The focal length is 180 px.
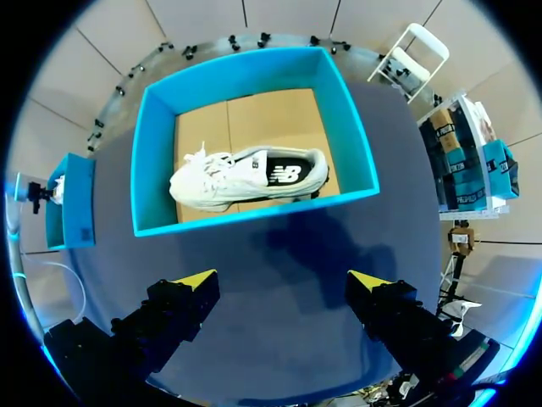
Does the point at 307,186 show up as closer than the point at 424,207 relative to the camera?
Yes

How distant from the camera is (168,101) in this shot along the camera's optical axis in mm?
290

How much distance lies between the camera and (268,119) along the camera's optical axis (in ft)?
1.182

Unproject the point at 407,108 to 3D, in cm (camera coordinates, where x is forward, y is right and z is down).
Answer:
(38.3, 38.4, -30.9)

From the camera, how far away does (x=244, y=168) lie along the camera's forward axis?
9.81 inches

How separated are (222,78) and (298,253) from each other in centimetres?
39.7

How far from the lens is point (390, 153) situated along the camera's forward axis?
1.212 feet

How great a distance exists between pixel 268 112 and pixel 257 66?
11.4 cm

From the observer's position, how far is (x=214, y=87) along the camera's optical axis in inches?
11.92

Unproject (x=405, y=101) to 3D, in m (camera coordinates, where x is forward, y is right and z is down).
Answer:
(0.384, 0.384, -0.336)

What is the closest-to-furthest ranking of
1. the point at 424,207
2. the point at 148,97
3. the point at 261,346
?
1. the point at 148,97
2. the point at 261,346
3. the point at 424,207

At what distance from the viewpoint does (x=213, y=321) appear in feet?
1.097

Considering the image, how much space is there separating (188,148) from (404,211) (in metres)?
0.531

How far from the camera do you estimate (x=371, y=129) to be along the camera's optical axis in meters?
0.371

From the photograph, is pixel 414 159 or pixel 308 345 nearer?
pixel 308 345

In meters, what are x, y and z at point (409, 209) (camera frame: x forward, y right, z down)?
(0.362, 0.314, 0.003)

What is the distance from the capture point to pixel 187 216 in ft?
1.126

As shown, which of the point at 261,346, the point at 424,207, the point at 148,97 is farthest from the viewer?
the point at 424,207

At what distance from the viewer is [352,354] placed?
334 mm

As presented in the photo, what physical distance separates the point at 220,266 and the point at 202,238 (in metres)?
0.070

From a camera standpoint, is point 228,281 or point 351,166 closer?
point 351,166

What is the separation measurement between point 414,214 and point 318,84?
0.386 m

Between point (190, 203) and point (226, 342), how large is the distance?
343mm
